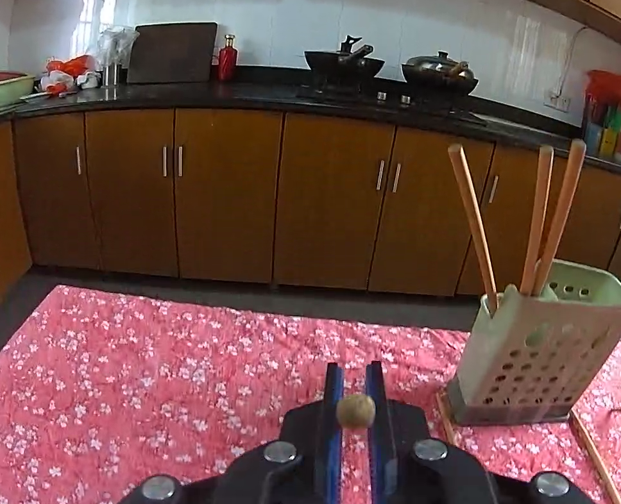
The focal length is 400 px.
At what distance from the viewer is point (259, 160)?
133.9 centimetres

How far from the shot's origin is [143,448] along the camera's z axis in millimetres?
260

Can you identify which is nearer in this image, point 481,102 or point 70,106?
point 70,106

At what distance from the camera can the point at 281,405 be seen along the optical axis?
319 mm

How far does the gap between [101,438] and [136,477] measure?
49 millimetres

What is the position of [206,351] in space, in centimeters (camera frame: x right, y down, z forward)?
(-10.3, 9.5, 36.9)

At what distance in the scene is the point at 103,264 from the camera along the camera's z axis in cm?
152.0

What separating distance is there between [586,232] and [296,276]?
1302 millimetres

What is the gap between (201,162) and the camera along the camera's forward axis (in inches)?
52.67

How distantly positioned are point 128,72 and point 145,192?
2.391 feet

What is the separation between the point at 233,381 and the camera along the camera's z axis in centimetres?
33.8

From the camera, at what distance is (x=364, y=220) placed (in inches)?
57.01

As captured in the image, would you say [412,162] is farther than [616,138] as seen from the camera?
No

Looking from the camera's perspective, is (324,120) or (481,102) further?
(481,102)

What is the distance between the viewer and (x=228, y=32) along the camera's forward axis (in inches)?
64.19

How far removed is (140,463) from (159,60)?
182.4 centimetres

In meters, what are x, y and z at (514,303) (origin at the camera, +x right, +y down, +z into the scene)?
(0.141, 0.035, 0.246)

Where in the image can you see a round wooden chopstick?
(354, 410)
